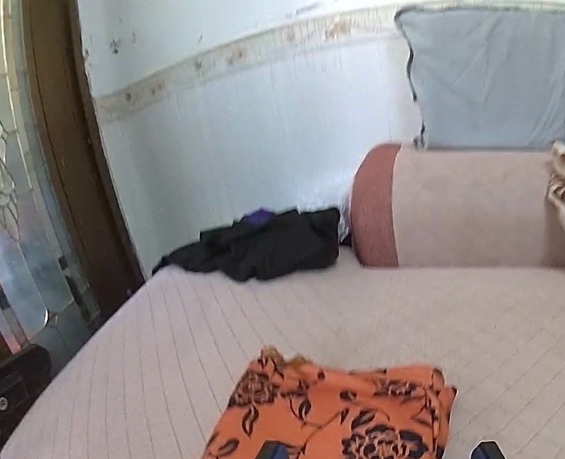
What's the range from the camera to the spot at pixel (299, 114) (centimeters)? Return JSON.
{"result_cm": 107.0}
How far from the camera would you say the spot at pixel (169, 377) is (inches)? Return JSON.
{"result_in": 22.3}
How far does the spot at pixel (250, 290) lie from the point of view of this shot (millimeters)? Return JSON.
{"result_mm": 776}
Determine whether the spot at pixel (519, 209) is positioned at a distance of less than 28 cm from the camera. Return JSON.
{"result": false}
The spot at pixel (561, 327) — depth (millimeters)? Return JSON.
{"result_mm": 459}
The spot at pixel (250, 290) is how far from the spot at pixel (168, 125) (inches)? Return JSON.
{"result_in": 27.7}
